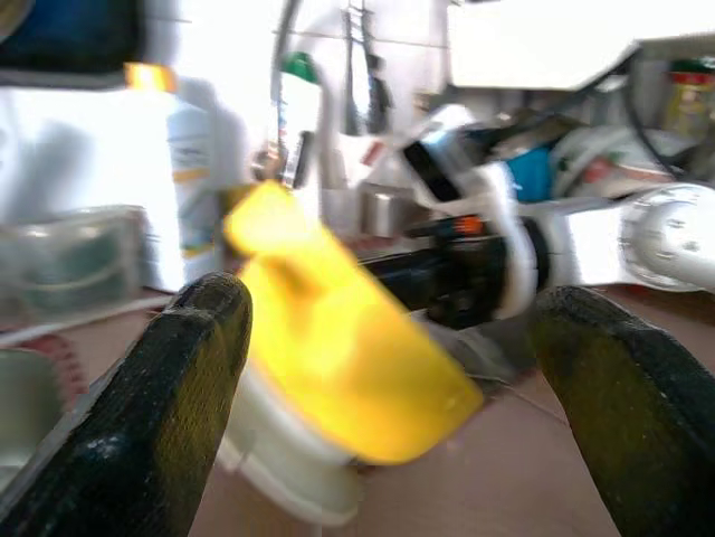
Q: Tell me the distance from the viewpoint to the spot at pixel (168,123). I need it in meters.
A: 0.420
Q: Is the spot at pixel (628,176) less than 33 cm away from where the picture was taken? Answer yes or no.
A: No
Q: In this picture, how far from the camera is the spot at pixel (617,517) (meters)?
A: 0.074
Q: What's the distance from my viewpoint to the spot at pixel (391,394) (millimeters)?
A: 156
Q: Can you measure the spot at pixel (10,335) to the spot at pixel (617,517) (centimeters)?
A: 47.6
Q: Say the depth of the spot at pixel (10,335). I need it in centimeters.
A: 39.6
